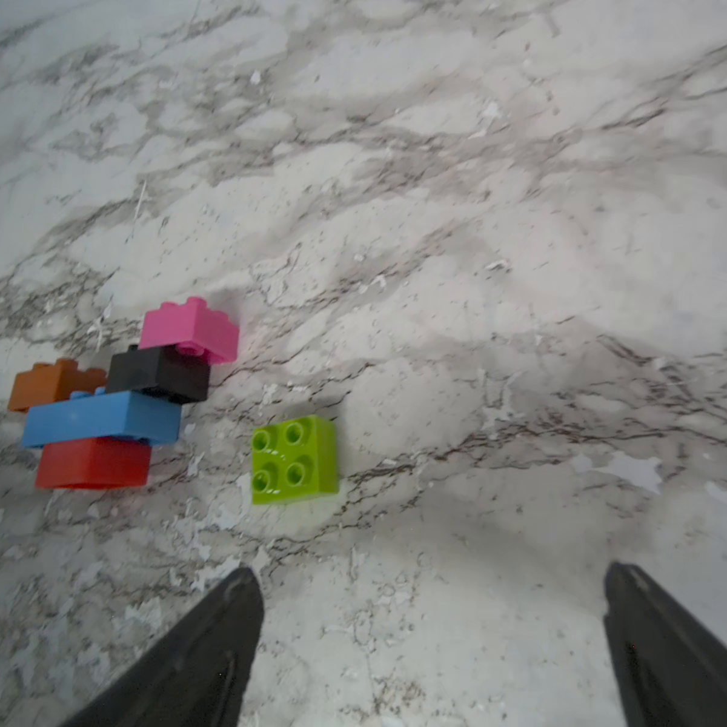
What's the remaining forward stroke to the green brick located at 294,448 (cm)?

7.9 centimetres

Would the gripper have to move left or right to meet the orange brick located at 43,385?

left

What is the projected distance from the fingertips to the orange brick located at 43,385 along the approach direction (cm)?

11.7 centimetres

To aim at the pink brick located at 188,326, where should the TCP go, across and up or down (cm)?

11.6 centimetres left / 1.4 centimetres up

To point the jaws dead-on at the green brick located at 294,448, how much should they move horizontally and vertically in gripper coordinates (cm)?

5.8 centimetres left / 2.2 centimetres down

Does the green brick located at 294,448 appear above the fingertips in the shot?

yes

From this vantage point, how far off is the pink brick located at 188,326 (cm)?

19.7 centimetres

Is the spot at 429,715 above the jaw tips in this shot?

no

